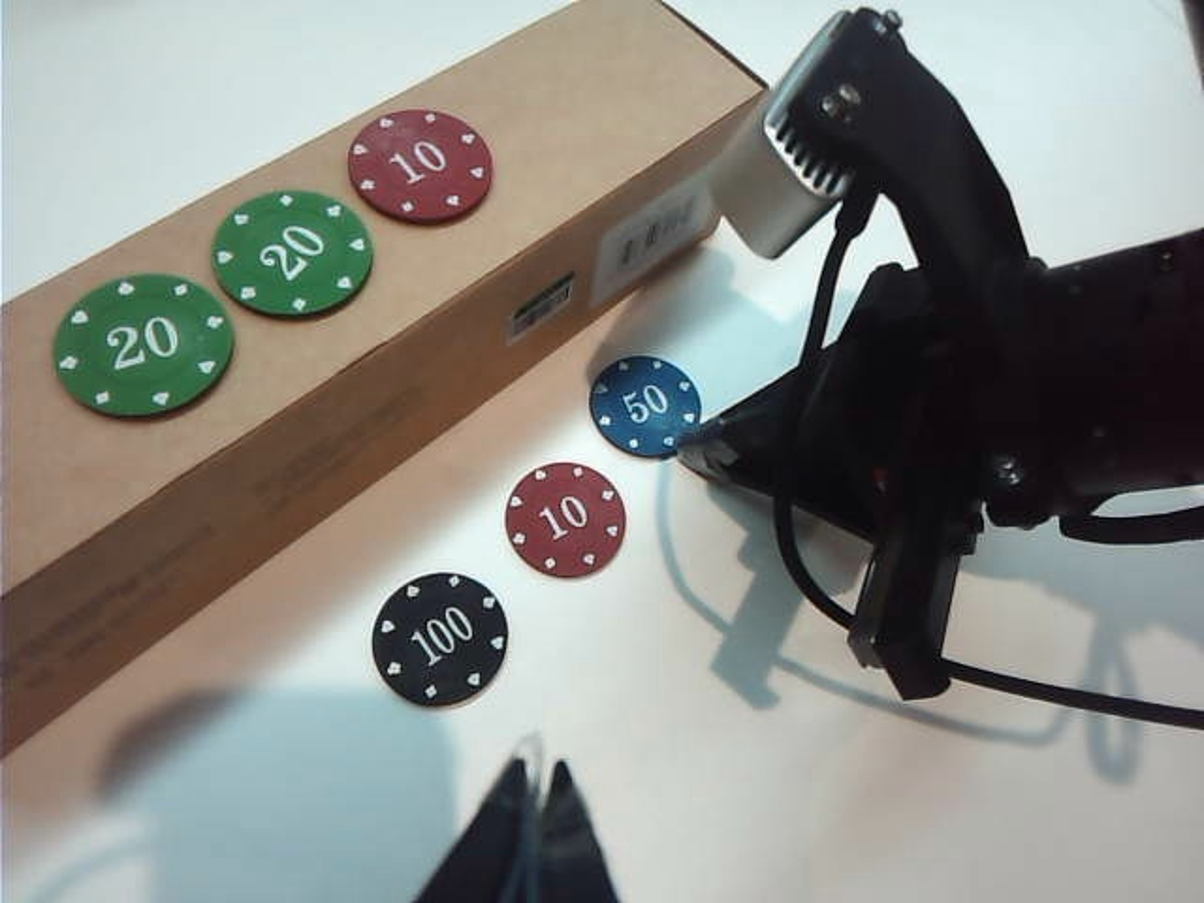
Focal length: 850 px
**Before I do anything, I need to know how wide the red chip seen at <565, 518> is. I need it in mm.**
38mm

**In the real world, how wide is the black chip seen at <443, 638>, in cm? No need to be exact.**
4cm

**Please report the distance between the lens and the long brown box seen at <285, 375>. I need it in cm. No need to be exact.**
20cm

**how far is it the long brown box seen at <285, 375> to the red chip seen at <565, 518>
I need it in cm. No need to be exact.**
10cm

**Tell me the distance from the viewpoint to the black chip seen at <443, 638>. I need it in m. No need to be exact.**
0.25m

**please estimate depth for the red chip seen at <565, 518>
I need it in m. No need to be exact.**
0.27m

